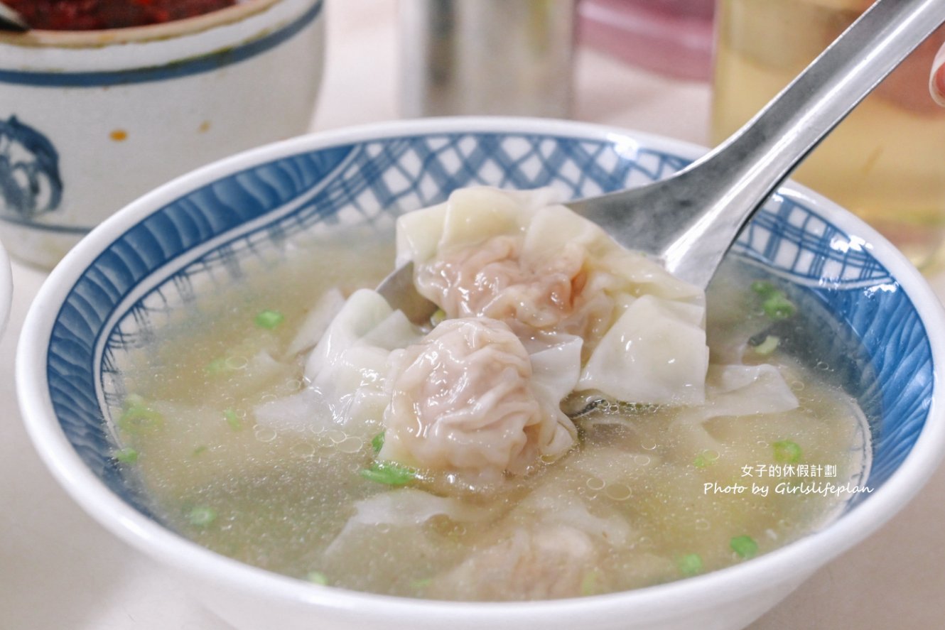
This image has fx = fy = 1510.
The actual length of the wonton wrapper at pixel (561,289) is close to 0.07 meters.
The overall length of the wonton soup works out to 0.14 meters.
